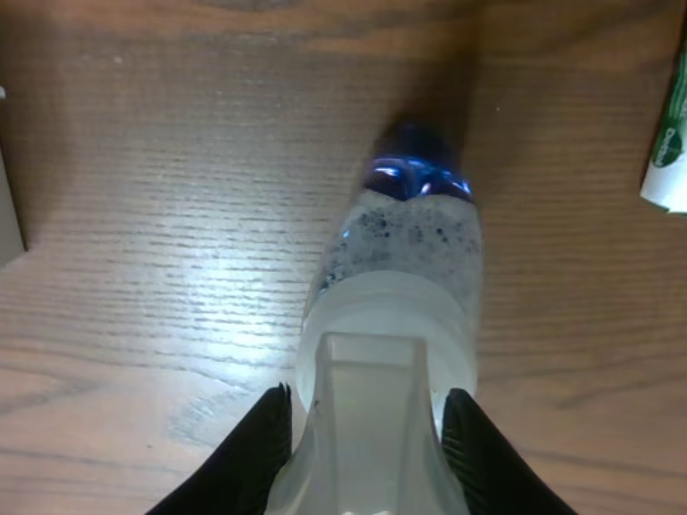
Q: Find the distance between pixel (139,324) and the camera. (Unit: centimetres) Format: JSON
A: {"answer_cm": 25.2}
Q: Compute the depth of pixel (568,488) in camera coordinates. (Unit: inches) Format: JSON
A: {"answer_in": 11.1}
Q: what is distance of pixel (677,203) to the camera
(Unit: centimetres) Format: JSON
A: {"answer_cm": 18.2}
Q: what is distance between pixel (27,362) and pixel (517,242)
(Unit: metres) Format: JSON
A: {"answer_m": 0.272}
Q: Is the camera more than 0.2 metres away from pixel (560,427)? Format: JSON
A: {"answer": true}
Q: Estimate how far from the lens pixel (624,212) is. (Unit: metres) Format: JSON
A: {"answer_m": 0.211}
